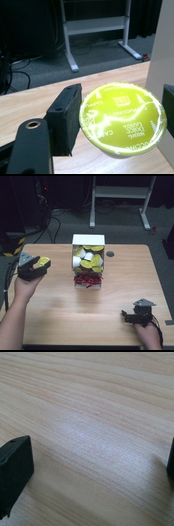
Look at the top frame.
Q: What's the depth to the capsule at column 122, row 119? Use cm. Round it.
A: 8 cm
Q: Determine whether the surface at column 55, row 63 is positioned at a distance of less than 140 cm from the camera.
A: no
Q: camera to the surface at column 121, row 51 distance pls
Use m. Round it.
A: 1.95 m
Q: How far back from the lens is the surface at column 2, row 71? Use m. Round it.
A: 1.48 m
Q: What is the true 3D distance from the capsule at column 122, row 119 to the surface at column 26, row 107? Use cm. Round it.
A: 35 cm
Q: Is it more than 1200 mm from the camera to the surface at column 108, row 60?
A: yes
